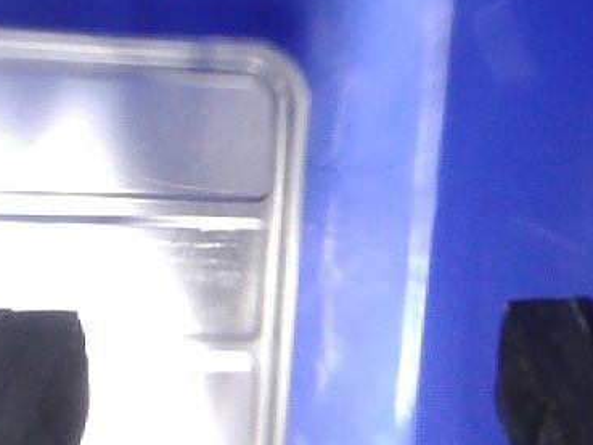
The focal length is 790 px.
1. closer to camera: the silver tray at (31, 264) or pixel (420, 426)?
pixel (420, 426)
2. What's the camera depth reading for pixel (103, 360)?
23.5 centimetres
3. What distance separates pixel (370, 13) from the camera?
25.0 centimetres
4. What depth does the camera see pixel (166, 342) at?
25.1 centimetres
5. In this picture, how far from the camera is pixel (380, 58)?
25.4 centimetres
